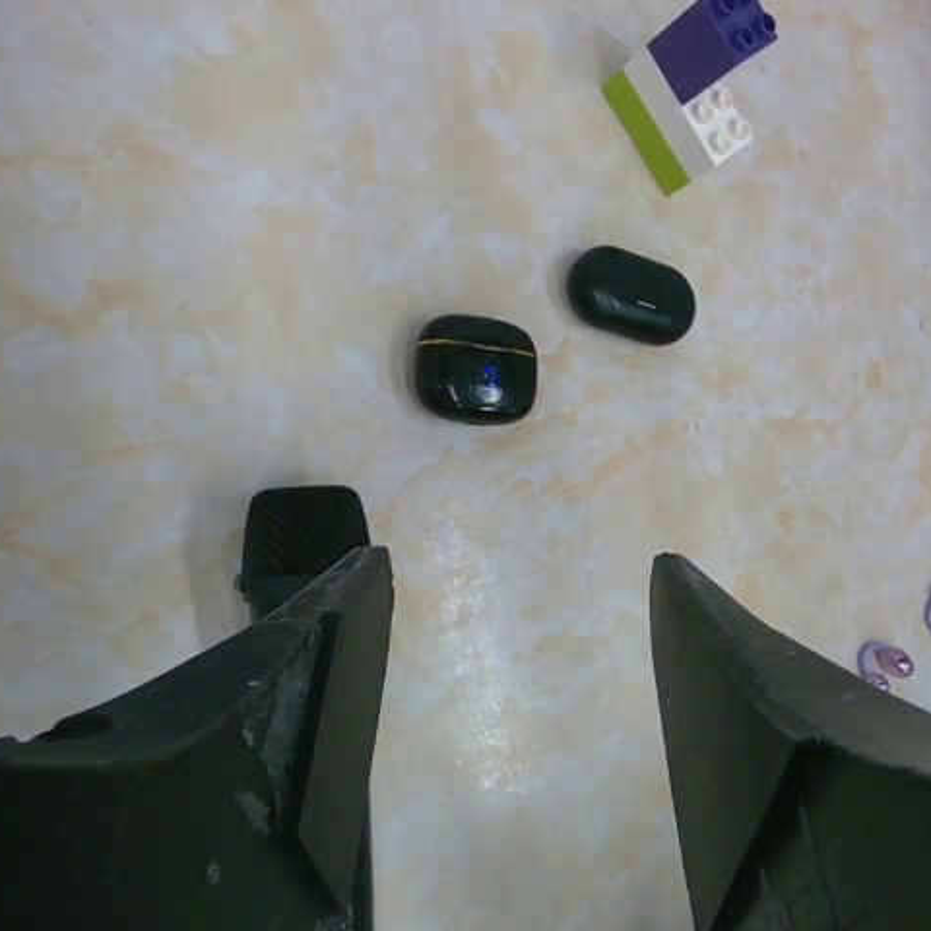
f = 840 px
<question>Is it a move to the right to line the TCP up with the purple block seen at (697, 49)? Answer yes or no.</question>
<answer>yes</answer>
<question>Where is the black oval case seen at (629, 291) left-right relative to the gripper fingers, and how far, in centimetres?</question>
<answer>Close to 5.2 cm to the right.</answer>
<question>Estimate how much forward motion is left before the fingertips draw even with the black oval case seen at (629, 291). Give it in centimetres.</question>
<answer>Close to 22.5 cm.</answer>
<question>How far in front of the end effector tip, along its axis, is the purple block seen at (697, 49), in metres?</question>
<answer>Estimated 0.293 m.</answer>
